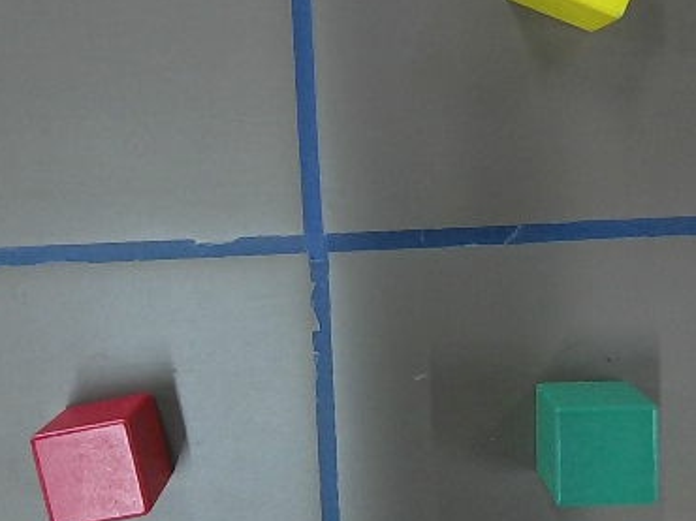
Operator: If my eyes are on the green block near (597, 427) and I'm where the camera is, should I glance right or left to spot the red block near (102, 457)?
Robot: Left
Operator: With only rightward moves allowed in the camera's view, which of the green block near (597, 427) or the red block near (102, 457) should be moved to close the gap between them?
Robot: The red block
